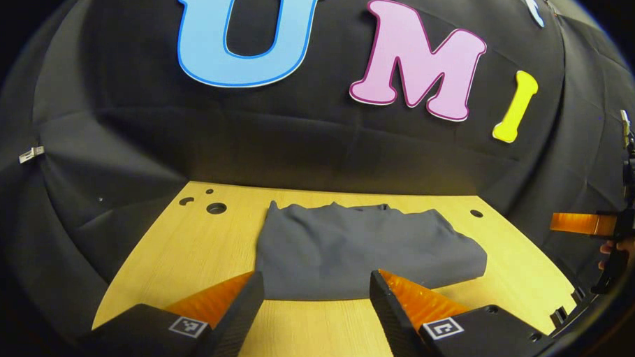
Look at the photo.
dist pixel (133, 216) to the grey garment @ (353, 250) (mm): 640
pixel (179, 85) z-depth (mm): 381
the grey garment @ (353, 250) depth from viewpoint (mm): 420
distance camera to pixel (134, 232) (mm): 501
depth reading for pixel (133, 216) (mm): 505
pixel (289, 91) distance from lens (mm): 436
